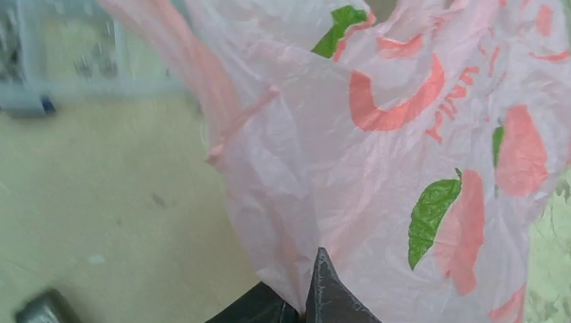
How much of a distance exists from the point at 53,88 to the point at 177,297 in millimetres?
155

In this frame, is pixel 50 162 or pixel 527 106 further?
pixel 50 162

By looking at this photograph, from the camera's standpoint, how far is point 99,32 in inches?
12.17

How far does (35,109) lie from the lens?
0.270m

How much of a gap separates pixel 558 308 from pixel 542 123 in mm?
232

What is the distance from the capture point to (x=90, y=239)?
274mm

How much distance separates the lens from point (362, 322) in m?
0.076

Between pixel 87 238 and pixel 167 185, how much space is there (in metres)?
0.060

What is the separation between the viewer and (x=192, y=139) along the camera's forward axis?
0.308m

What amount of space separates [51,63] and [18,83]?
0.127 ft

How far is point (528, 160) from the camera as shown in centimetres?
21.9

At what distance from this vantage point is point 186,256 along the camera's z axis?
28.5cm

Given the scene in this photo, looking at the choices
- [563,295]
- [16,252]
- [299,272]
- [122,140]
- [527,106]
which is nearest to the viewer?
[299,272]

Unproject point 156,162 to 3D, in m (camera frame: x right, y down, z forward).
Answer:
(-0.090, 0.001, 0.297)

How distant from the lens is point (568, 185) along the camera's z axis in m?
0.389

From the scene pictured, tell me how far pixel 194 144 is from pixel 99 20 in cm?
10.9

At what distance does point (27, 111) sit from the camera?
27.3 cm

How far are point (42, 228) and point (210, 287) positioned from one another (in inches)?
4.38

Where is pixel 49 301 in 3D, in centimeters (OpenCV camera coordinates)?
(-13.4, 8.0, 24.0)

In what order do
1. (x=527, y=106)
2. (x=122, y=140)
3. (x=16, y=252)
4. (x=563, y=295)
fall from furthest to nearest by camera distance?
(x=563, y=295), (x=122, y=140), (x=16, y=252), (x=527, y=106)

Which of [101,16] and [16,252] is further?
[101,16]

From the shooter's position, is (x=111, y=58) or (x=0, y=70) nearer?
(x=0, y=70)

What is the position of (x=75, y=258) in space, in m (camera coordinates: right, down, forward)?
(-0.133, 0.062, 0.269)
